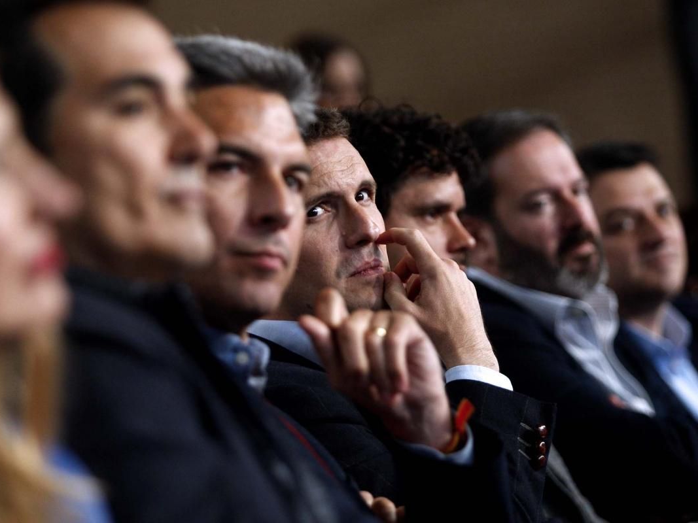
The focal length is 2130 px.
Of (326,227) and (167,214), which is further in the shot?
(326,227)

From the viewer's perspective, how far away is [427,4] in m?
14.8

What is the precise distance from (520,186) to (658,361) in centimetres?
99

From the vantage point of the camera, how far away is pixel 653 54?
14.9 meters

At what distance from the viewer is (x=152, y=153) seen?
2354 mm

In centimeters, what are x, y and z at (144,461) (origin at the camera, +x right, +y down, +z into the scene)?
(-18, 18, 191)

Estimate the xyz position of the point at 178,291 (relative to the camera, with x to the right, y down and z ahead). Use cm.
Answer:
(-19, 3, 236)

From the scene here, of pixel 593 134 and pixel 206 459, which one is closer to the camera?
pixel 206 459

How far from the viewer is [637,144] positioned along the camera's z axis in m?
7.38

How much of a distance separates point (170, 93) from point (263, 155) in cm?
53

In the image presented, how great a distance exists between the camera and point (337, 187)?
4.01 metres

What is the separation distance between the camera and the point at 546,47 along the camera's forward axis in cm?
1513

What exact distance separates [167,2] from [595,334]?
22.3ft

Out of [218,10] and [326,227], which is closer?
[326,227]

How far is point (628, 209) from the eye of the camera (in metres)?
6.92

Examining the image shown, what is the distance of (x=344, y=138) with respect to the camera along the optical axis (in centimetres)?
419

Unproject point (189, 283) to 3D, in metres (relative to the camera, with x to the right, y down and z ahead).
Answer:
(-0.21, 0.03, 2.81)

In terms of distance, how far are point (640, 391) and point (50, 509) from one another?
4.14 m

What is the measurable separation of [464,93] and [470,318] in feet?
38.2

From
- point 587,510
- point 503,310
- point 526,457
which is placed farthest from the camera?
point 503,310

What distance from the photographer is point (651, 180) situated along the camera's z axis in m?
6.99

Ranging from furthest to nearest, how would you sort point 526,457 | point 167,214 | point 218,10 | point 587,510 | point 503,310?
point 218,10
point 503,310
point 587,510
point 526,457
point 167,214

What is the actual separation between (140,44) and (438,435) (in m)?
0.77
